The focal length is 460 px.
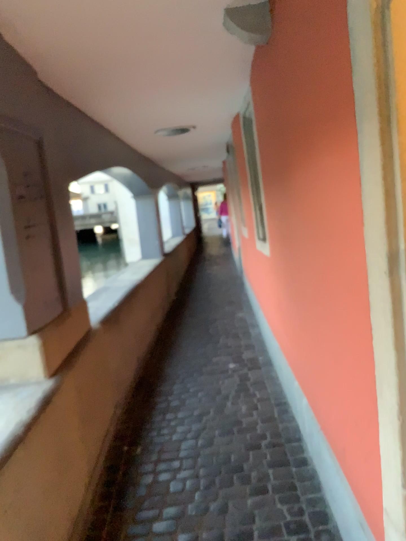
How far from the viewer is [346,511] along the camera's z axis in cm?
158

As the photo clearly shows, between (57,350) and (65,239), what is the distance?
2.27ft

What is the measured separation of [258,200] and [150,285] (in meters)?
1.78

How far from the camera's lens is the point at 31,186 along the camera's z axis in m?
2.13

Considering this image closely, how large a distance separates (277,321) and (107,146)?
1960mm

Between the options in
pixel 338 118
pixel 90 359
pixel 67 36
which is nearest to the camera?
pixel 338 118

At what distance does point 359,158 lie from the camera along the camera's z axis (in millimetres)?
1049

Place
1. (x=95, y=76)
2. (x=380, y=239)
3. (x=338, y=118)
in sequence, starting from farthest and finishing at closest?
(x=95, y=76), (x=338, y=118), (x=380, y=239)

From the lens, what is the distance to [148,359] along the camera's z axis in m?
4.13

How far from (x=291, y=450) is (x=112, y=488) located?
94 centimetres

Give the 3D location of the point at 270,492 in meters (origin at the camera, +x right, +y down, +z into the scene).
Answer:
(0.31, 1.04, 2.08)

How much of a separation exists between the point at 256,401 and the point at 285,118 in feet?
6.18

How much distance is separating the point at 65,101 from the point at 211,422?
215cm

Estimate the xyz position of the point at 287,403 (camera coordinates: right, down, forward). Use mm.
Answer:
(523, 851, 2785)

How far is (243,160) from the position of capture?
13.2ft

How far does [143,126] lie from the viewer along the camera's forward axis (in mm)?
3822

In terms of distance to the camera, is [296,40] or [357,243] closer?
[357,243]

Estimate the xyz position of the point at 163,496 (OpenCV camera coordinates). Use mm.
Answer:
(-185, 1094, 2146)

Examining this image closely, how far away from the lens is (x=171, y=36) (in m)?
2.04

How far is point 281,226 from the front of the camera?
2330 mm

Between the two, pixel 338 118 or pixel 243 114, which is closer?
pixel 338 118

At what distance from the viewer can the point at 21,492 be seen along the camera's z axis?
148 centimetres

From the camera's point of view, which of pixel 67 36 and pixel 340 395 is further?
pixel 67 36
